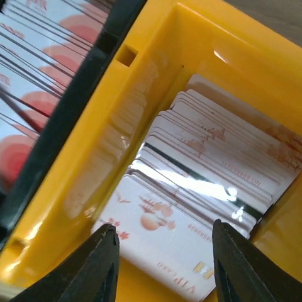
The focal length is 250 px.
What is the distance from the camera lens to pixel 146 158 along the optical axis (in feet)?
0.502

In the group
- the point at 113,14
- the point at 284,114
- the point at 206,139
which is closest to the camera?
the point at 113,14

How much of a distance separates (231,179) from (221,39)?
85mm

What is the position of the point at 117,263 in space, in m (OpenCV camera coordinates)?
(-0.014, 0.046, 0.102)

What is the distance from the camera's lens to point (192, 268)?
155mm

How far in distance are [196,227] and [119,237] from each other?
0.052 metres

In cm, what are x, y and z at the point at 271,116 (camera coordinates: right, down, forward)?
(7.2, -2.0, 14.2)

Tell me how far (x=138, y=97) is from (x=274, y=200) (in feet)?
0.342

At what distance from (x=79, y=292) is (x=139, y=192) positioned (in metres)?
0.093

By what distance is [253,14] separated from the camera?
0.512ft

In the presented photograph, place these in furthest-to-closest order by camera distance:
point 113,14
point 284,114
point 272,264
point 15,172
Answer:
point 15,172, point 284,114, point 113,14, point 272,264

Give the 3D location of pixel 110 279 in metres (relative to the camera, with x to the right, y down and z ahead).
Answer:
(-0.015, 0.046, 0.089)

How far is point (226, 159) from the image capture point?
0.488 ft

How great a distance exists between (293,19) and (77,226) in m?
0.188

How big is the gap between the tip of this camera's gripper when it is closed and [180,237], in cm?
6.2

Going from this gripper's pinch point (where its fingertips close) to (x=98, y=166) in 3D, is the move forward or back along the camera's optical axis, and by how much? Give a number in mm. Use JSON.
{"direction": "forward", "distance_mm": 21}

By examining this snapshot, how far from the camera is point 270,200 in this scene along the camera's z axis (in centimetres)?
14.6

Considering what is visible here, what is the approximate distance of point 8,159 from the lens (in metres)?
0.172

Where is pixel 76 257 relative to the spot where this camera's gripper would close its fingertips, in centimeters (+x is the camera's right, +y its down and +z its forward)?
(-2.6, -0.4, -2.7)

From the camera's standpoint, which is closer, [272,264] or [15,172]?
[272,264]

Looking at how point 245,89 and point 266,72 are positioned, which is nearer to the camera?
point 266,72

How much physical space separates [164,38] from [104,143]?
5.0cm

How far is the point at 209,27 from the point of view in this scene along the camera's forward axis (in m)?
0.091

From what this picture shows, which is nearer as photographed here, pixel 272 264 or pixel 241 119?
pixel 272 264

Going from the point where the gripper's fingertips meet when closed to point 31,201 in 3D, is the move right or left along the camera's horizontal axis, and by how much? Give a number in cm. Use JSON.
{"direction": "left", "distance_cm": 5.4}

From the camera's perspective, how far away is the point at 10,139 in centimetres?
16.7

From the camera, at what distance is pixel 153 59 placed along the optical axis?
0.101 metres
